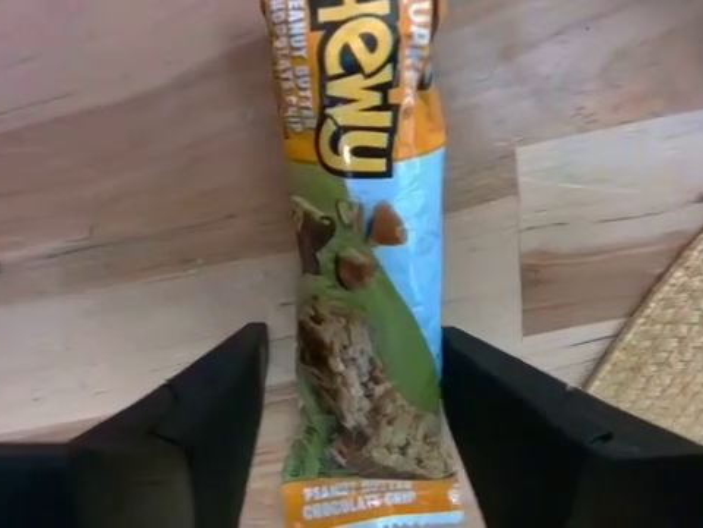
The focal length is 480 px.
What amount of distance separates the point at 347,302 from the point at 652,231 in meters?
0.071

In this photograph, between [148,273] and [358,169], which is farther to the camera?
[148,273]

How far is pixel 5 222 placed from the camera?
0.289 feet

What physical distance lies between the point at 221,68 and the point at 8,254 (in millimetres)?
57

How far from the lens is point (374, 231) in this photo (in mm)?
74

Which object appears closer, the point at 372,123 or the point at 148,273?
the point at 372,123

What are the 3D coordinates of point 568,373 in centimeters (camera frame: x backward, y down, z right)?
(-11.7, 2.6, 5.2)

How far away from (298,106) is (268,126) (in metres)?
0.021

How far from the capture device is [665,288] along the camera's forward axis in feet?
0.361

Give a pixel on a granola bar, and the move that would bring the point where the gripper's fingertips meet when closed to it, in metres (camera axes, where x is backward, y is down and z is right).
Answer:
(359, 175), offset (0.039, -0.033, 0.000)

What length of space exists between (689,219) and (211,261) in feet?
0.330

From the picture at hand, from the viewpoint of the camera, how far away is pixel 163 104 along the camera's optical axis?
8.4 centimetres

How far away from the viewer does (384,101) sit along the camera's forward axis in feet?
0.222

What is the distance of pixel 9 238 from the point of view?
0.089 m

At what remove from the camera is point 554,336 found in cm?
11.3

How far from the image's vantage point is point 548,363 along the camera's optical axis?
0.379 ft

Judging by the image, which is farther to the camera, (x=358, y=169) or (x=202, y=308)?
(x=202, y=308)

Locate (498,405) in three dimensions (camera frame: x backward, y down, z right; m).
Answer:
(-0.079, 0.023, 0.024)
